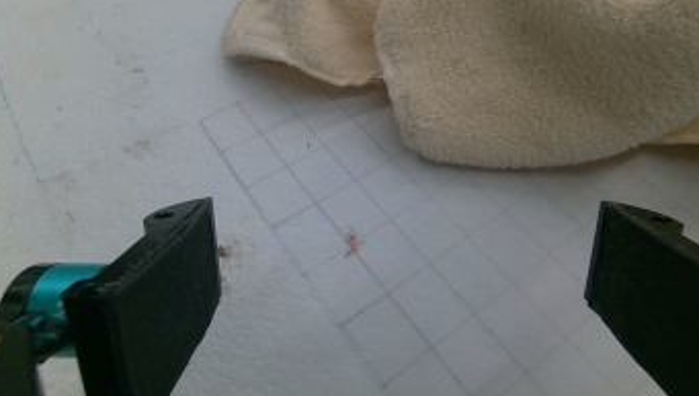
Depth estimate for pixel (7, 335), please.
Answer:
0.062 metres
How do pixel (142, 60) and pixel (538, 251) compare, which is closer to the camera?
Answer:
Pixel (538, 251)
Is pixel (298, 113) in excess of 0.3 metres from the lens?
Answer:
No
Give an estimate of the distance between pixel (538, 251) and pixel (648, 46).
Answer:
0.079 metres
Tell me the distance from the camera to pixel (333, 390).
Answer:
0.139 metres
How far are pixel (333, 390) and pixel (142, 60) from each other?
Answer:
0.194 metres
